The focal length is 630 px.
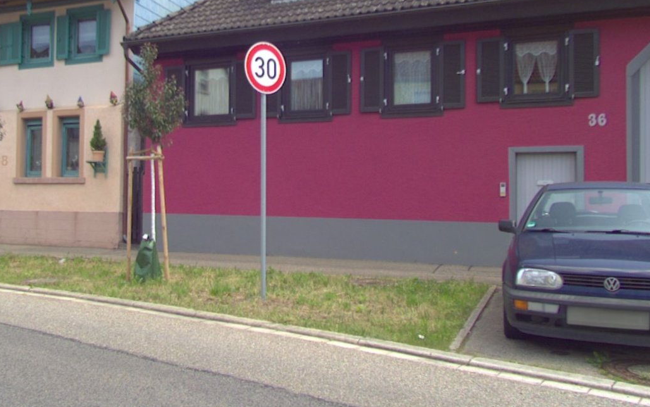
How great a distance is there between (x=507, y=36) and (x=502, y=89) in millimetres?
914

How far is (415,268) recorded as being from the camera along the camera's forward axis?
11289mm

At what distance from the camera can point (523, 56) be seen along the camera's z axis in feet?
37.6

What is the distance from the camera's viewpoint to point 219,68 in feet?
42.9

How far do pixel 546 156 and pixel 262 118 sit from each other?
5206 millimetres

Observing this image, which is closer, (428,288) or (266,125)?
(428,288)

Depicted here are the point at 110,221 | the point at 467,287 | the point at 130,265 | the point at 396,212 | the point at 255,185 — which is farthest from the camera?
the point at 110,221

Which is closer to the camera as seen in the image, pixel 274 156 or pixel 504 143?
pixel 504 143

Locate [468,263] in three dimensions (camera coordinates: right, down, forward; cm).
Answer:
(246, 101, 1157)

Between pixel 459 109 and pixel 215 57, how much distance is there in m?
5.00

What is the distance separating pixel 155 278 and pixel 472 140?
6043 millimetres

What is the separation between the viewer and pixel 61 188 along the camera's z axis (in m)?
14.2

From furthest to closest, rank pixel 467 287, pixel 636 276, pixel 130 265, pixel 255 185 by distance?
1. pixel 255 185
2. pixel 130 265
3. pixel 467 287
4. pixel 636 276

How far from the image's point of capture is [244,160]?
42.1ft

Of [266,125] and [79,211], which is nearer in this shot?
[266,125]

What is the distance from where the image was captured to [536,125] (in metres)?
11.3

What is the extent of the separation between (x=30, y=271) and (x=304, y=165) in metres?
5.46

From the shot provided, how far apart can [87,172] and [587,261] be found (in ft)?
37.8

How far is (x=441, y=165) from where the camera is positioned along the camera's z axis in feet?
38.5

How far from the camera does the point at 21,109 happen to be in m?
14.7

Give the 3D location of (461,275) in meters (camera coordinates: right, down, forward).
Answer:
(2.10, 1.09, 10.40)

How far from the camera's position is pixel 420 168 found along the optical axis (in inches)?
466

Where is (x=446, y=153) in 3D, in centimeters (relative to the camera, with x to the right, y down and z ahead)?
(212, -88, 1169)
